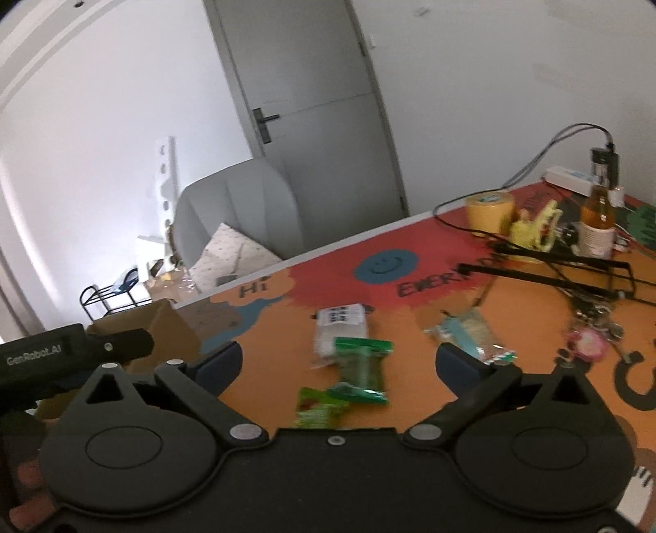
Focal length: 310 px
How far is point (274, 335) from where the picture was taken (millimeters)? 377
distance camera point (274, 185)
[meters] 1.011
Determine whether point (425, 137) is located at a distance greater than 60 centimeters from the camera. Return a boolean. true
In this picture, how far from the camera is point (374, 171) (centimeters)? 195.5
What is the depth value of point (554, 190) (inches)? 20.0
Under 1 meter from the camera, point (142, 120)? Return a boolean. false
